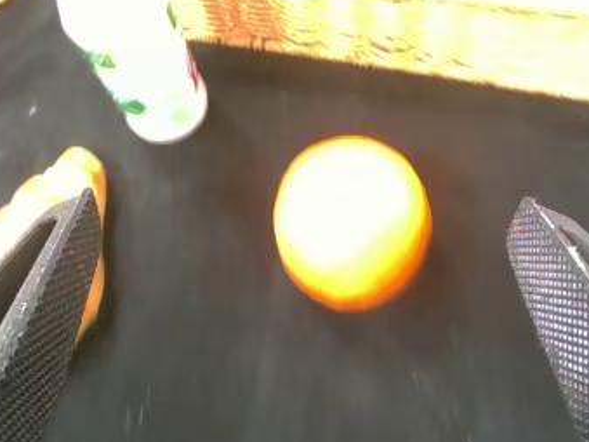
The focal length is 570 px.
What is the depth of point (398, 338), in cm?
27.9
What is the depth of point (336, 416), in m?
0.27
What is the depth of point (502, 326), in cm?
27.2
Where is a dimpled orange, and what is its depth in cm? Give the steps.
Position in the image: (353, 211)
Endpoints: (330, 139), (375, 305)
Span in the image = sqrt((375 - 330)^2 + (305 - 139)^2) = 172 px
Physical span ≈ 7.7 cm
Distance = focal length * physical span / span in the image = 570 * 7.7 / 172 = 25.5 cm
